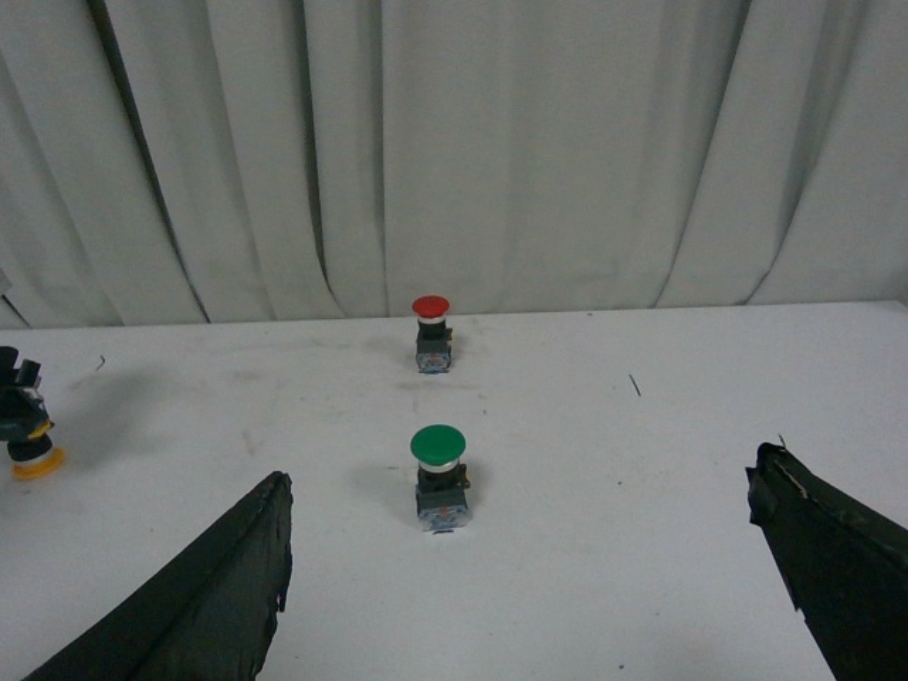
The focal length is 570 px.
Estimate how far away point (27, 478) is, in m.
0.480
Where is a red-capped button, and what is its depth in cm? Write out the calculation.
Location: (430, 305)
Endpoints: (412, 307), (449, 307)
Size in the image = 449 - 412 = 37 px
True size ≈ 3.7 cm
Distance = focal length × true size / size in the image = 570 × 3.7 / 37 = 57.0 cm
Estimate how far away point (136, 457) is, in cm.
50.2
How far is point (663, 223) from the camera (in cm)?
64.0
